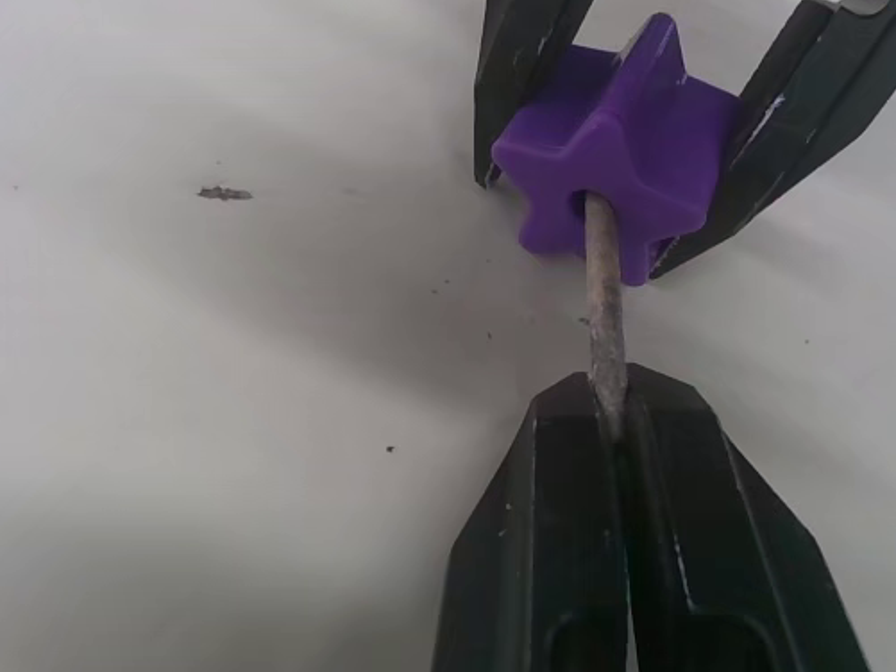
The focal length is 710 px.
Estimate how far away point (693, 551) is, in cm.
6.1
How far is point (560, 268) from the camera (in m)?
0.117
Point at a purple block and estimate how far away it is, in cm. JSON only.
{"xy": [621, 127], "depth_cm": 9.0}
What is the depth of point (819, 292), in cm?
13.3
